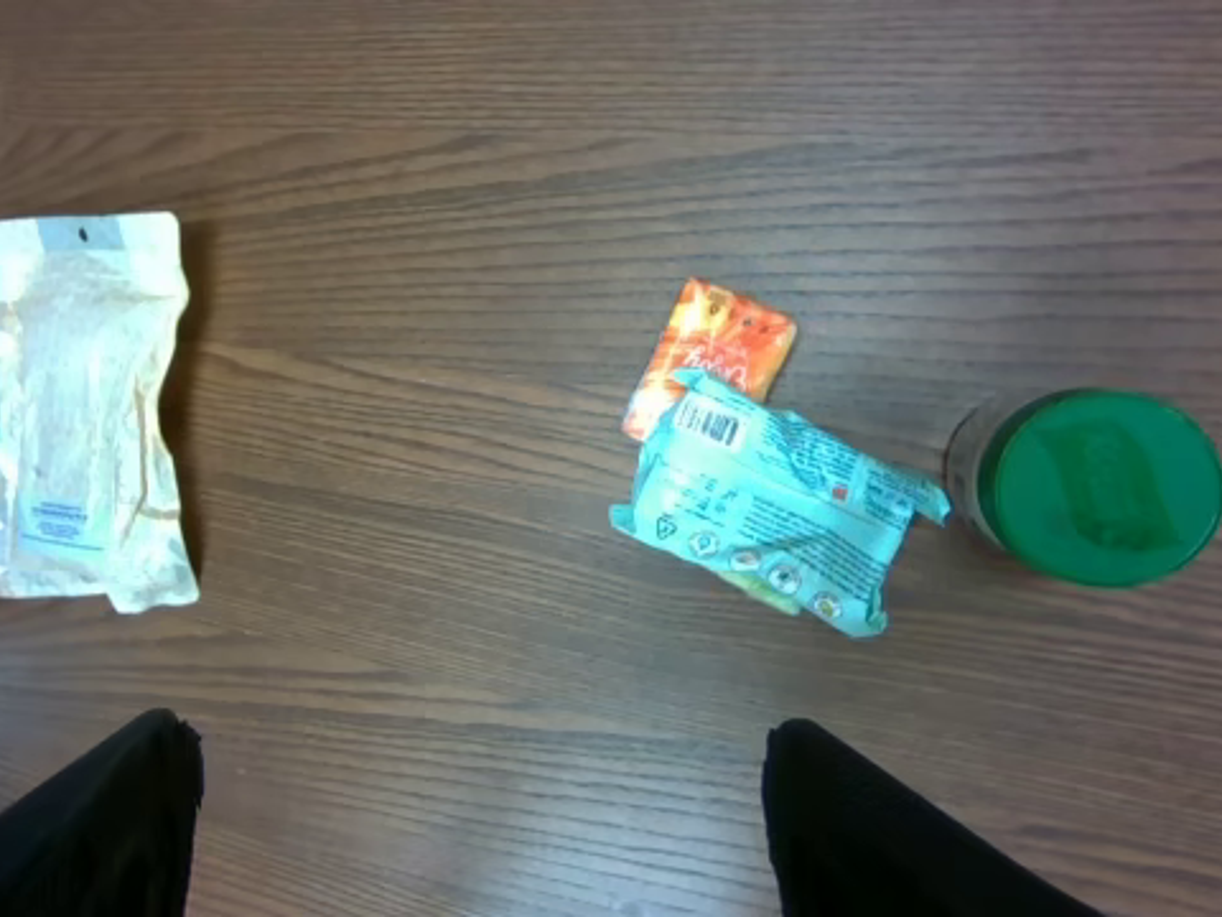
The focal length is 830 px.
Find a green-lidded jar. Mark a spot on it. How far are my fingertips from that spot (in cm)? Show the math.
Where the fingertips would meet: at (497, 758), depth ≈ 9.5 cm
Green-lidded jar: at (1085, 472), depth ≈ 27.2 cm
Forward = object depth - fingertip depth = 27.2 - 9.5 = 17.7 cm
Right of the fingertips ≈ 19.5 cm
Down from the fingertips ≈ -2.9 cm
Distance = sqrt(forward^2 + right^2 + down^2) = sqrt(17.7^2 + 19.5^2 + (-2.9)^2) = 26.5 cm
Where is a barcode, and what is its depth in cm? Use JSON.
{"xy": [706, 421], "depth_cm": 34.6}
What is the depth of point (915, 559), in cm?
36.4
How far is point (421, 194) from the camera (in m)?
0.429
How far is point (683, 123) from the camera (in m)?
0.386
